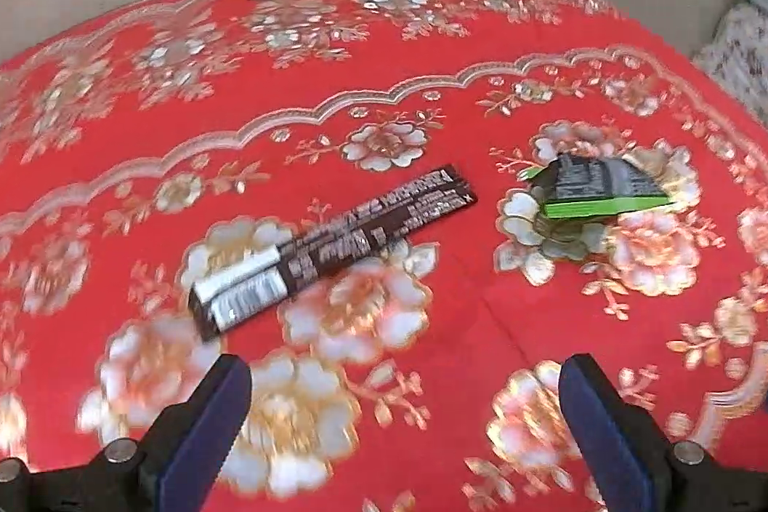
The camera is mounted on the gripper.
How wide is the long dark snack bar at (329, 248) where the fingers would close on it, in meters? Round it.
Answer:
Looks like 0.02 m.
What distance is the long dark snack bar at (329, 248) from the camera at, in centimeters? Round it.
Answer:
Its depth is about 19 cm.
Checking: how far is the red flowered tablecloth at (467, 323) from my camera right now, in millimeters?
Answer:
Around 185 mm.
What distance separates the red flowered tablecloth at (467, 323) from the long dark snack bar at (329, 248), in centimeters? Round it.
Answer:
About 7 cm apart.
